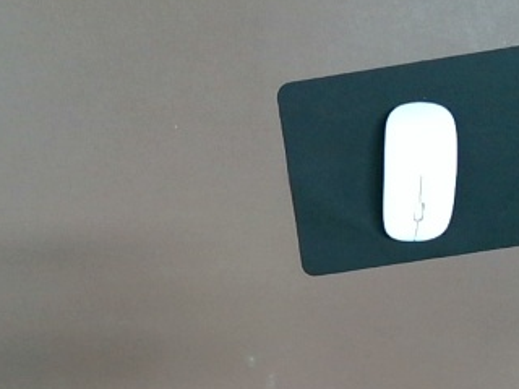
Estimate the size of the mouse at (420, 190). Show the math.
Physical span: about 11.1 cm
Edges: (420, 102), (420, 240)
Apparent span = 240 - 102 = 138 px
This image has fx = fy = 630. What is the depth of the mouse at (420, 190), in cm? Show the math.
Depth = focal length * physical span / apparent span = 630 * 11.1 / 138 = 50.7 cm
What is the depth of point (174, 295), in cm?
55.3
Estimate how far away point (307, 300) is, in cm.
55.2
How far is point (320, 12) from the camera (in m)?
0.496
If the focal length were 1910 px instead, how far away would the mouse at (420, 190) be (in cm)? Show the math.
Depth = focal length * physical span / apparent span = 1910 * 11.1 / 138 = 153.6 cm
